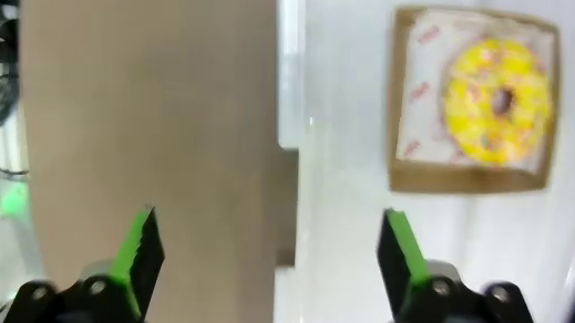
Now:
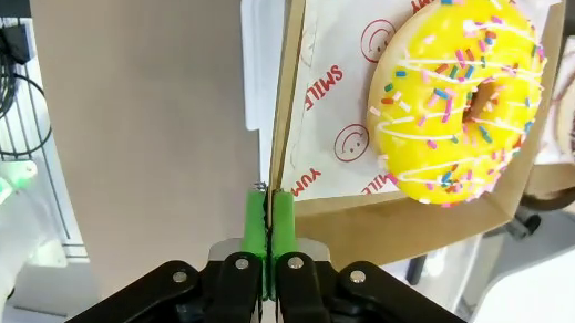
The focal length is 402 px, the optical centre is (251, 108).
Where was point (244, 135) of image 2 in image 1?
[276, 157]
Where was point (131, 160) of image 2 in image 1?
[114, 181]
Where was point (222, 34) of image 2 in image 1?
[252, 4]
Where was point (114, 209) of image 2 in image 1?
[88, 249]
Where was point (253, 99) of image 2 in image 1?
[290, 95]
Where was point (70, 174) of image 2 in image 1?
[38, 189]
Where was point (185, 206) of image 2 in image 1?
[183, 260]
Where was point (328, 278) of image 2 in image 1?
on the gripper
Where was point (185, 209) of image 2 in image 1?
[183, 265]
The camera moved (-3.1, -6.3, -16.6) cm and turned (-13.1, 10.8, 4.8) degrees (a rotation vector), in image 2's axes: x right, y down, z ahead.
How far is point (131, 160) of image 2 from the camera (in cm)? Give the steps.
Match in image 1: (114, 181)
Lens distortion: too large to triangulate
Estimated depth ≈ 48.2 cm
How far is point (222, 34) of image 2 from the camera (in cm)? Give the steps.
Match in image 1: (252, 4)
Lens distortion: small
With the camera's turn undone = (252, 4) rotated by (13.1, -10.8, -4.8) degrees = (158, -102)
Shift in y = -102 − 34 = -136 px
Pixels from centre = -102 − 108 = -210 px
Depth = (focal length × move down − pixels from centre × move ahead) / shift = (402 × (-6.3) − (-210) × (-16.6)) / (-136) = (-2532.6 − 3486) / (-136) = -6018.6 / (-136) = 44.3 cm
